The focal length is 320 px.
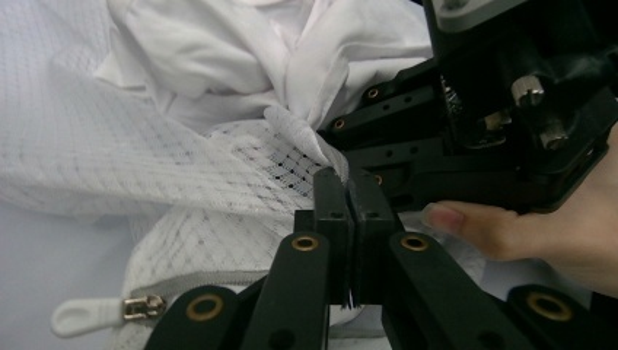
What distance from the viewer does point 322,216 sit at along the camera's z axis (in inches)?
2.99

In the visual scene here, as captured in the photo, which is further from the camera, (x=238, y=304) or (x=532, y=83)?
(x=532, y=83)

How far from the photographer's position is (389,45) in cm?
15.6

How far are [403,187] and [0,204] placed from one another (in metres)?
0.197

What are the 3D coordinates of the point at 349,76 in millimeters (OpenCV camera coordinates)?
(18, -44, 141)

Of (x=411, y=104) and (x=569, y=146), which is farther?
(x=411, y=104)

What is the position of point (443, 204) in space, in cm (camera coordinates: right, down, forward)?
(5.5, 1.2, 12.8)

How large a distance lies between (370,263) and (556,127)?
0.069 meters

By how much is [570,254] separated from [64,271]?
0.715ft

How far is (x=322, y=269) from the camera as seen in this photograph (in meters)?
0.063

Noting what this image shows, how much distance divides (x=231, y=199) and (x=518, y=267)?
0.572 feet

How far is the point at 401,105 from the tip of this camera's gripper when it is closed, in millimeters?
55

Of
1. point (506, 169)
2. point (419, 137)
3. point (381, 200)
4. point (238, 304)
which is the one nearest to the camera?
point (238, 304)

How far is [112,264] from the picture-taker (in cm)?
15.2

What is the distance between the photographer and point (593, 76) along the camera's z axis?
8.3cm

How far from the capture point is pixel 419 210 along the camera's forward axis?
129 mm

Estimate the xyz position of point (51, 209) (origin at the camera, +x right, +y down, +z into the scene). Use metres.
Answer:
(-0.130, 0.017, 0.158)

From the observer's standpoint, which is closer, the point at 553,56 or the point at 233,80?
the point at 553,56

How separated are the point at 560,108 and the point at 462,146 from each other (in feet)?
0.113

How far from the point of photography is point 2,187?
158mm

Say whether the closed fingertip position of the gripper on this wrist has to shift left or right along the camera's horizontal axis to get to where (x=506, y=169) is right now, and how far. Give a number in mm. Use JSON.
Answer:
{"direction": "right", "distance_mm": 60}

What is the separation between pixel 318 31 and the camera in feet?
0.470

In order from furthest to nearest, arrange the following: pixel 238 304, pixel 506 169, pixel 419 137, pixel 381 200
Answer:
pixel 419 137 > pixel 506 169 > pixel 381 200 > pixel 238 304

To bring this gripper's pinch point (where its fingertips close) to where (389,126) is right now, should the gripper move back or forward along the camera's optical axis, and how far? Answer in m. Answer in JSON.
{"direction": "forward", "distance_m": 0.026}

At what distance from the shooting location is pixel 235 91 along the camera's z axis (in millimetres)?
166

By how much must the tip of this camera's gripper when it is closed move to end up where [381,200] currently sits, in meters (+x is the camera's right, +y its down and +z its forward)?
(0.009, -0.001, -0.031)
